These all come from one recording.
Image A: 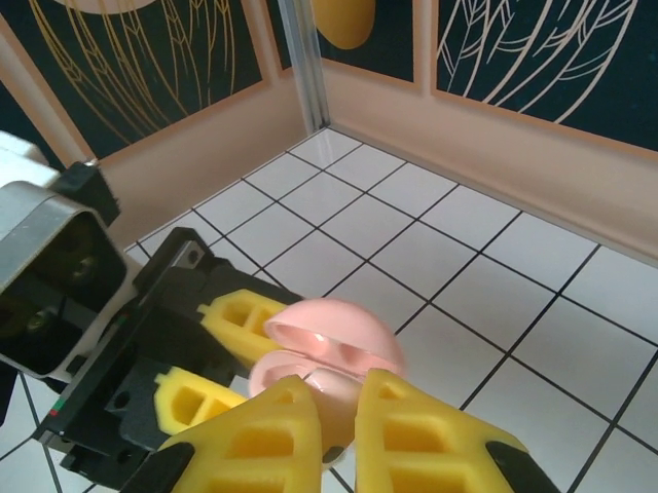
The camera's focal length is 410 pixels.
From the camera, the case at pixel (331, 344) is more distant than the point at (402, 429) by 5.6 centimeters.
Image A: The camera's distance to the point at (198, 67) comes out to 63.9 centimeters.
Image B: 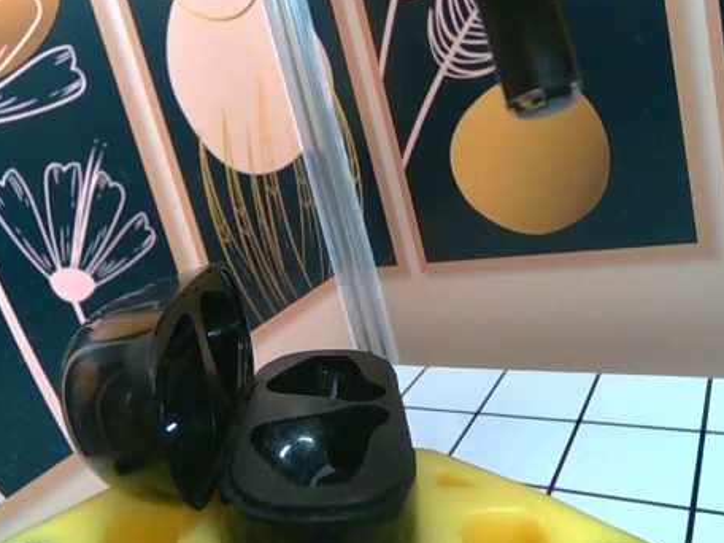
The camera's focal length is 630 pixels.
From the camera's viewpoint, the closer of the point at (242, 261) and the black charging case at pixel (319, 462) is the black charging case at pixel (319, 462).
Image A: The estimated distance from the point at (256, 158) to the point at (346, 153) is 17.1 centimeters.
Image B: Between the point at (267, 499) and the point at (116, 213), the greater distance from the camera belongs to the point at (116, 213).
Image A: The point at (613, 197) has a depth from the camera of 47.7 centimeters.
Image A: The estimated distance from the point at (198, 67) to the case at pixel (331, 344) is 63.9 centimeters.
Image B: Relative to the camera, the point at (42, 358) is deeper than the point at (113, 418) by 44.2 centimeters.
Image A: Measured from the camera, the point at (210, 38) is 63.1 centimeters away.
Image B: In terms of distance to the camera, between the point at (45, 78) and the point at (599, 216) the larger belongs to the point at (599, 216).
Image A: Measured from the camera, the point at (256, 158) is 75.1 centimeters away.
